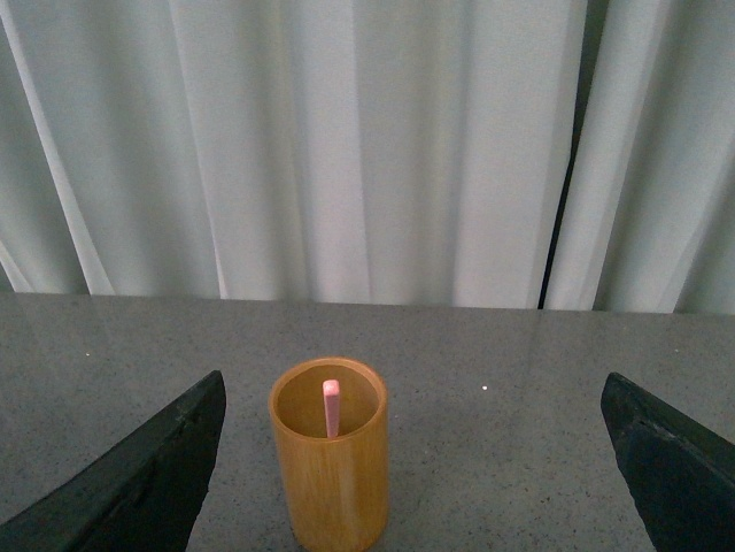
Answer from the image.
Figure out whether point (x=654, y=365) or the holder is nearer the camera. The holder, it seems.
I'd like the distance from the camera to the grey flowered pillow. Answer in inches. This photo doesn't show any grey flowered pillow.
